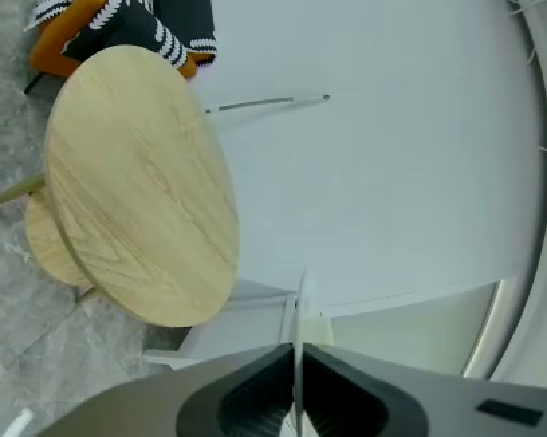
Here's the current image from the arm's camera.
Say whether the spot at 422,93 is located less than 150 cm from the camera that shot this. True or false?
true
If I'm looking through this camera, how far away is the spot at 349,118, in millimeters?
868 mm
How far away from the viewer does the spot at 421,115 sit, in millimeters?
800 mm
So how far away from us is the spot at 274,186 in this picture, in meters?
0.989 m
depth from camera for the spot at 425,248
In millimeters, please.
931 mm
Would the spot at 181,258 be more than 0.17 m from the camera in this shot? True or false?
true
